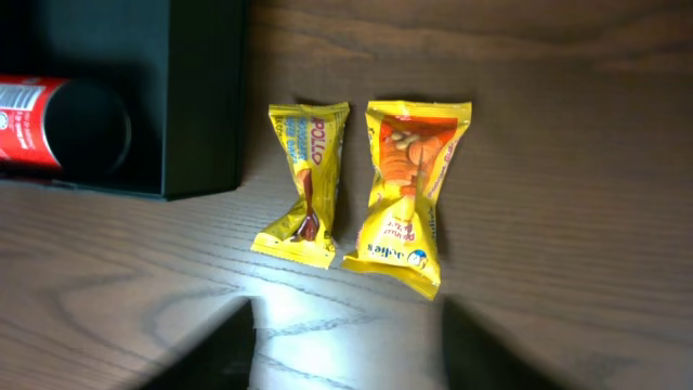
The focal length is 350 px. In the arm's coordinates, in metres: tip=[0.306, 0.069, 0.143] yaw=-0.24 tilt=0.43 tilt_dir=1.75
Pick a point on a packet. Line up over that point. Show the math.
Packet: at (417, 130)
Spot straight below the gripper: (381, 241)
Offset right in the picture ≈ 0.020 m
Offset up in the picture ≈ 0.068 m
Picture right, in the arm's axes = (cos(yaw), sin(yaw)) = (cos(-0.24), sin(-0.24)) = (0.971, -0.238)
Picture up, in the arm's axes = (-sin(yaw), cos(yaw)) = (0.238, 0.971)
Move = offset right * picture right + offset up * picture up = 0.020 * (0.971, -0.238) + 0.068 * (0.238, 0.971) = (0.036, 0.061) m
Goal = tip + move = (0.306, 0.069) + (0.036, 0.061) = (0.342, 0.130) m
Distance to move = sqrt(0.036^2 + 0.061^2) = 0.071 m
Lined up to begin with (within 0.02 m)? 0.071 >= 0.02, so no
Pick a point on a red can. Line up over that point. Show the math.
Red can: at (66, 135)
Spot straight below the gripper: (381, 241)
Offset right in the picture ≈ -0.203 m
Offset up in the picture ≈ 0.067 m
Picture right, in the arm's axes = (cos(yaw), sin(yaw)) = (cos(-0.24), sin(-0.24)) = (0.971, -0.238)
Picture up, in the arm's axes = (-sin(yaw), cos(yaw)) = (0.238, 0.971)
Move = offset right * picture right + offset up * picture up = -0.203 * (0.971, -0.238) + 0.067 * (0.238, 0.971) = (-0.181, 0.113) m
Goal = tip + move = (0.306, 0.069) + (-0.181, 0.113) = (0.125, 0.182) m
Distance to move = sqrt((-0.181)^2 + 0.113^2) = 0.213 m
Lined up to begin with (within 0.02 m)? 0.213 >= 0.02, so no
